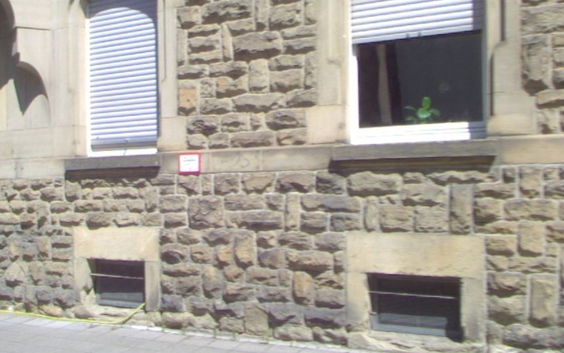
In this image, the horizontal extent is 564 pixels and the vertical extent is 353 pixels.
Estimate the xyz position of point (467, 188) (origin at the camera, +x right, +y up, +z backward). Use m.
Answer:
(1.50, -0.10, -5.67)

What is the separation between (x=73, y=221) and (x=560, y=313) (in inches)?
193

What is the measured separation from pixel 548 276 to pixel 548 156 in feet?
2.98

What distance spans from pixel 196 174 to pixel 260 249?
1006 millimetres

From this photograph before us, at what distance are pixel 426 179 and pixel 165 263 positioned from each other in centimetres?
275

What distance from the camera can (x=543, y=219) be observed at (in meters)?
5.49

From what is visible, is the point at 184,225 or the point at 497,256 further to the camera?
the point at 184,225

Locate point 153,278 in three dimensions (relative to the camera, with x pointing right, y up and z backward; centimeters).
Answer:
(-137, -104, -686)

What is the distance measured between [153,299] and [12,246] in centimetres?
208

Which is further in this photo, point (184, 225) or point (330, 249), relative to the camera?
point (184, 225)

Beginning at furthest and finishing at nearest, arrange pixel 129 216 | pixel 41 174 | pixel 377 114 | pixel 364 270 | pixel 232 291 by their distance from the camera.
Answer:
1. pixel 377 114
2. pixel 41 174
3. pixel 129 216
4. pixel 232 291
5. pixel 364 270

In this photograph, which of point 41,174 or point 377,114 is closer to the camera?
point 41,174

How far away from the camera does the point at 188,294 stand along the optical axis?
21.9 ft

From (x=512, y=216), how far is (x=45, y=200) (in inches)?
196

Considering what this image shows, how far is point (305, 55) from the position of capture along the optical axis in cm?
631

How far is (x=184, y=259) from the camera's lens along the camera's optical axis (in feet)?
22.1

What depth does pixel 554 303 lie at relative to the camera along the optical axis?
17.8ft

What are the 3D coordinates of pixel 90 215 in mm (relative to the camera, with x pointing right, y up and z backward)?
(-2171, -423, -7217)

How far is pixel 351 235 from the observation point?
608cm

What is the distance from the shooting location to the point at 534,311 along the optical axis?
5.52 m

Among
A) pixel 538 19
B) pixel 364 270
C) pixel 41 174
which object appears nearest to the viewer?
pixel 538 19

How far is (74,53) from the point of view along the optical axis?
7436mm

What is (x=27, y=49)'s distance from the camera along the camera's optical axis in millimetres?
7343
